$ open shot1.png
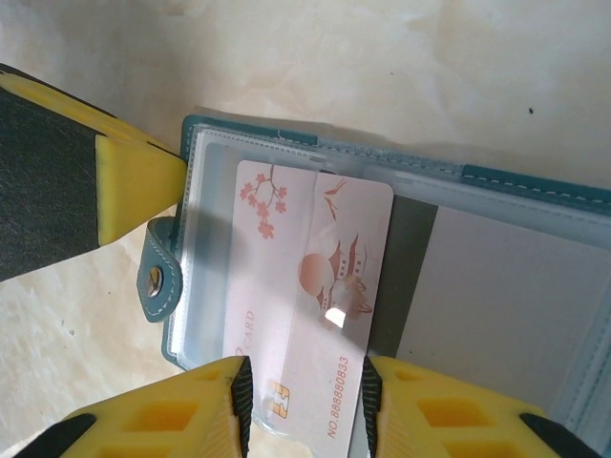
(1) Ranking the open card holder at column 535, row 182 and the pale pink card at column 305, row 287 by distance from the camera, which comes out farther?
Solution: The pale pink card
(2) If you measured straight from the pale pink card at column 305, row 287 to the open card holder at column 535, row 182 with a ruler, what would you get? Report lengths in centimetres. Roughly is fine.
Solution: 7 cm
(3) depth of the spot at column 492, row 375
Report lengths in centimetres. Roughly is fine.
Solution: 10 cm
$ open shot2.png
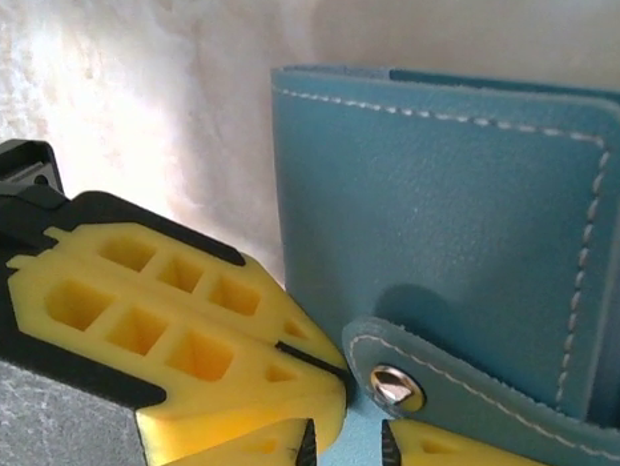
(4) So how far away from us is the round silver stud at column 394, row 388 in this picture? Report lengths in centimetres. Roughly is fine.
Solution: 8 cm
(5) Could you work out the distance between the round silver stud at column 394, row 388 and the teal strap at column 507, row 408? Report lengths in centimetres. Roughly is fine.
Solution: 2 cm
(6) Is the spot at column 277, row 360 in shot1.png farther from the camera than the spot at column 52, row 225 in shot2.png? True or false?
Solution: True
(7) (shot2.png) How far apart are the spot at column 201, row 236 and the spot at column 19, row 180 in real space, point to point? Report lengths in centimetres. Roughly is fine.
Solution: 5 cm
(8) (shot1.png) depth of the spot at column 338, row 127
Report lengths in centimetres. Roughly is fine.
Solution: 12 cm
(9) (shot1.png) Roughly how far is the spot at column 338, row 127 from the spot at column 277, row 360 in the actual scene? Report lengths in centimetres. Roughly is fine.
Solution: 8 cm
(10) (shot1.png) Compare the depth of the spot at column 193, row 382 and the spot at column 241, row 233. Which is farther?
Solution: The spot at column 241, row 233
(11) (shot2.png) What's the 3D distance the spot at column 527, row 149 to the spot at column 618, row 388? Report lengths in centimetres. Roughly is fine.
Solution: 4 cm
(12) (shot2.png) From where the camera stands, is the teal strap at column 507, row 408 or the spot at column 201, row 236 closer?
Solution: The teal strap at column 507, row 408
